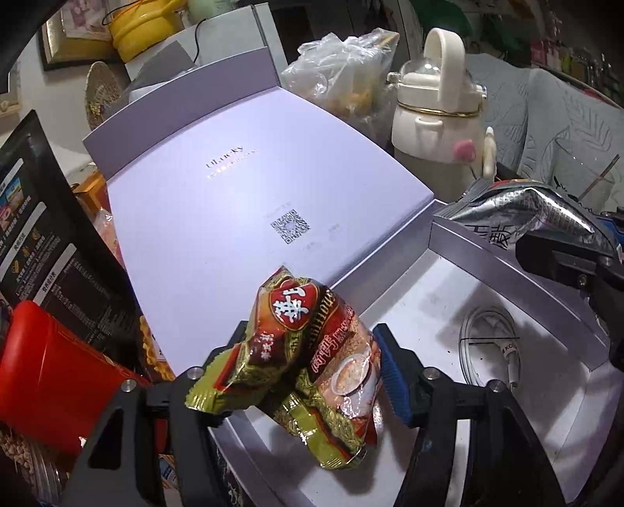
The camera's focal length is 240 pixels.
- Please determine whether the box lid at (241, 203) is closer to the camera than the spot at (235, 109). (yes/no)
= yes
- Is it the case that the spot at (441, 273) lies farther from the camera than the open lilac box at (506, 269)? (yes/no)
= yes
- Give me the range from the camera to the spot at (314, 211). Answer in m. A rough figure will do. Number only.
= 0.15
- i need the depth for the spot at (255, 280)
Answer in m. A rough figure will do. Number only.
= 0.14
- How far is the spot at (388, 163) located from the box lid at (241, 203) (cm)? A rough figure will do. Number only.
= 12
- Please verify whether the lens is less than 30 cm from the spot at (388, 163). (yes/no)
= yes
